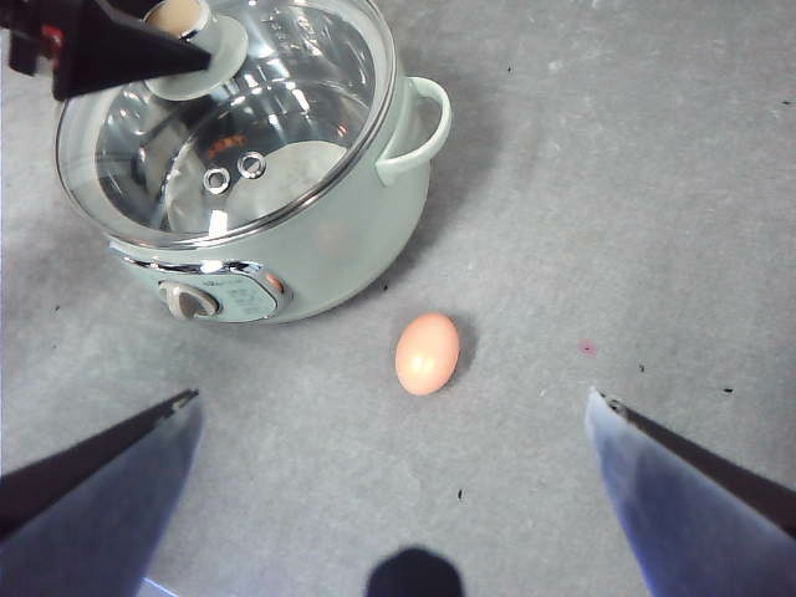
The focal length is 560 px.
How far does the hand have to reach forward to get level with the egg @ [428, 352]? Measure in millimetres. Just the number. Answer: 223
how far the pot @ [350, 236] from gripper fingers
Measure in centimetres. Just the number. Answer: 24.5
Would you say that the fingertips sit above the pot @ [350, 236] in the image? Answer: no
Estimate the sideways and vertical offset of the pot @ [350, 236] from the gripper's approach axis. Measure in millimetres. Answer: left by 37, down by 24
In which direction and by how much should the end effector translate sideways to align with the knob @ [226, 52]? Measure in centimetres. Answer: left by 10.9
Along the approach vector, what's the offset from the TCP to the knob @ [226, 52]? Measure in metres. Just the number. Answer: 0.257
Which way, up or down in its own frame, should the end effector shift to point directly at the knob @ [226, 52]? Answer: up
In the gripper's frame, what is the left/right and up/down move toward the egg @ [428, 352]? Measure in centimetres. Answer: right by 1.5, down by 10.0
